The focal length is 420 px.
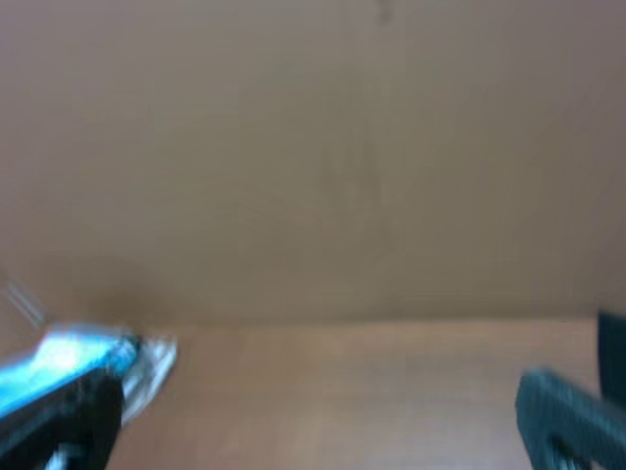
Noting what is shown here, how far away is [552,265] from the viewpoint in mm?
695

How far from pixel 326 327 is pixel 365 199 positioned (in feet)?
1.025

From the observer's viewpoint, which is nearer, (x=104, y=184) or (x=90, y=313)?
(x=104, y=184)

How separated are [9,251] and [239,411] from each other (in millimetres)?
608

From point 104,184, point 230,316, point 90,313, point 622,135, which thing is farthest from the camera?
point 90,313

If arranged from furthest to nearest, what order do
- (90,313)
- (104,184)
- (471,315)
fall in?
(90,313) → (471,315) → (104,184)

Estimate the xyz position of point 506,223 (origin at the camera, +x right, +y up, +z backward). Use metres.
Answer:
(0.305, 0.017, -0.659)

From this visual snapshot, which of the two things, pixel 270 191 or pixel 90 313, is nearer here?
pixel 270 191

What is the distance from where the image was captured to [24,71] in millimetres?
624

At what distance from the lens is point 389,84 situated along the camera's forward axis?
21.71 inches

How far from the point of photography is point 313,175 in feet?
2.167

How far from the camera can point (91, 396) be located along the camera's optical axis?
8.3 centimetres

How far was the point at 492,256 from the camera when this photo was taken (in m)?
0.704

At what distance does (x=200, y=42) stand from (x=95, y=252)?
19.96 inches

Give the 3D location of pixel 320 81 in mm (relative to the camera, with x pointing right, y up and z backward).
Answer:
(10, 205, -564)

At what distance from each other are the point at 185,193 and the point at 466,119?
1.508ft

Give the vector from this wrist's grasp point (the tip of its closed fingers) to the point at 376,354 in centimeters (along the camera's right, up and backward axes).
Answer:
(11.6, -18.5, -68.1)

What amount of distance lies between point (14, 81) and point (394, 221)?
2.044 feet

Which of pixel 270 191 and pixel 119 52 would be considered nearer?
pixel 119 52

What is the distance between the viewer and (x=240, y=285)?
2.787 feet

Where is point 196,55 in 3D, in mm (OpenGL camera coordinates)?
(-157, 242, -569)

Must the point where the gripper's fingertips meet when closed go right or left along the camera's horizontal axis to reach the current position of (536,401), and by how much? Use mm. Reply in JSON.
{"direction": "right", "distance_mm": 45}

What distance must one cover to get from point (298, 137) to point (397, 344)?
1.377 feet

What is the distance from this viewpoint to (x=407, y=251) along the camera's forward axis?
72.7 cm

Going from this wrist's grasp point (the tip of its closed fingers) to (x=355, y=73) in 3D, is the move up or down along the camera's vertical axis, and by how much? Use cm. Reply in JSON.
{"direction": "up", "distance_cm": 24.5}

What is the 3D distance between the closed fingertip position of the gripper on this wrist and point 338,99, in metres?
0.529

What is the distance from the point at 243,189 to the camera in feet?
2.291
